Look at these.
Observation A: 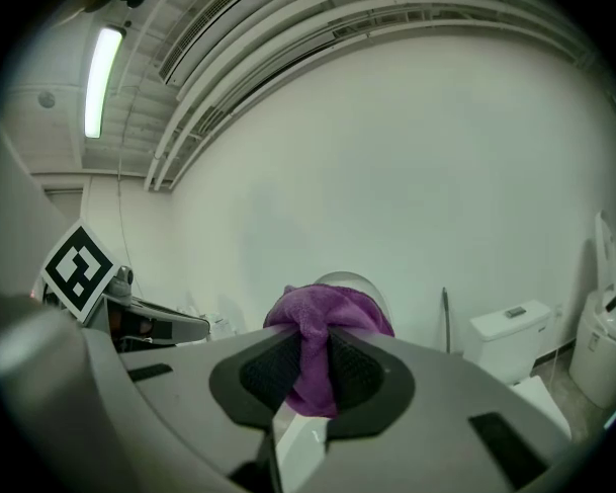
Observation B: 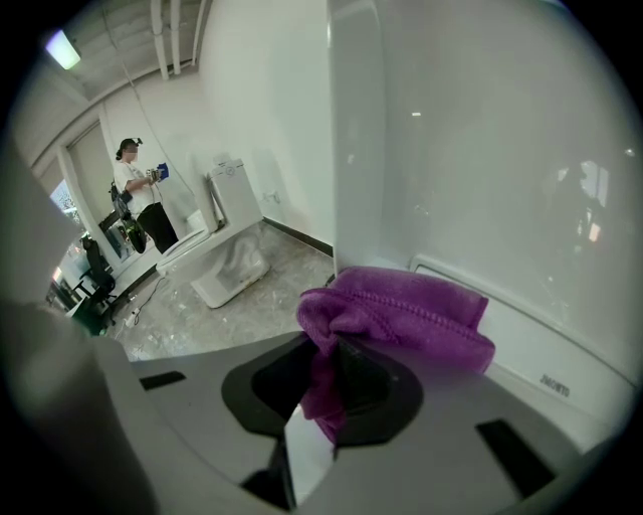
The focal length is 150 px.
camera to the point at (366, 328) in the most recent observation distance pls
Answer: 9.3 cm
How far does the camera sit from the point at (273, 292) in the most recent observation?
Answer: 86.6 cm
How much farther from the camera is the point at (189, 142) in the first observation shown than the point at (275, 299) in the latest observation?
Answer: 85.6 cm
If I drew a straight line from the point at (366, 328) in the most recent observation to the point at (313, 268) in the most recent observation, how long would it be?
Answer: 87.1 cm
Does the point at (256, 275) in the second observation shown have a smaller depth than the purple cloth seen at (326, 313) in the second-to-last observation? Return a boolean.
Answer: False
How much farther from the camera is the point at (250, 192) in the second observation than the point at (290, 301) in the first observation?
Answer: 60.7 cm
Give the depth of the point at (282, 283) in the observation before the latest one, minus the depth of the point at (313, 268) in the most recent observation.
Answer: 16.4 cm
